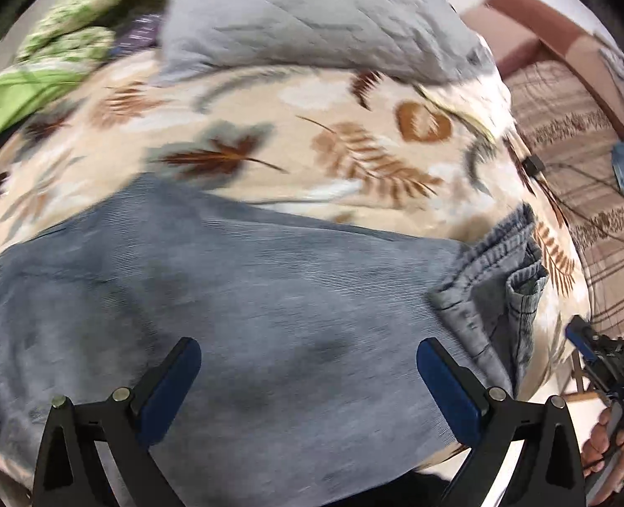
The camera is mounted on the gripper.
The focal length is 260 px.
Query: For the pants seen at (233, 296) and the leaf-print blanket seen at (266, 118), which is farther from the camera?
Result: the leaf-print blanket
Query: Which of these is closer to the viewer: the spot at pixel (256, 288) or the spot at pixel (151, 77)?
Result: the spot at pixel (256, 288)
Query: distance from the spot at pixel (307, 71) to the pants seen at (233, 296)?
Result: 380 millimetres
